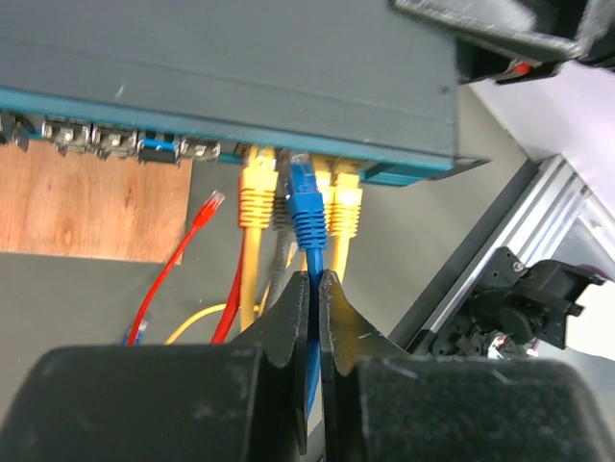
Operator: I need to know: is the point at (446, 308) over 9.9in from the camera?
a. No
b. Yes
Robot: b
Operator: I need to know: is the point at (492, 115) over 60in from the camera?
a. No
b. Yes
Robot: a
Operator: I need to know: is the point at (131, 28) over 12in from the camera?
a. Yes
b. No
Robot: b
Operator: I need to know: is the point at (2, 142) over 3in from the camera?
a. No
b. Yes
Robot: b
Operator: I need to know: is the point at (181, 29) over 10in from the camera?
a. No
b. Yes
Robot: a
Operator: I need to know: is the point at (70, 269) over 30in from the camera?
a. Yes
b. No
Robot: b
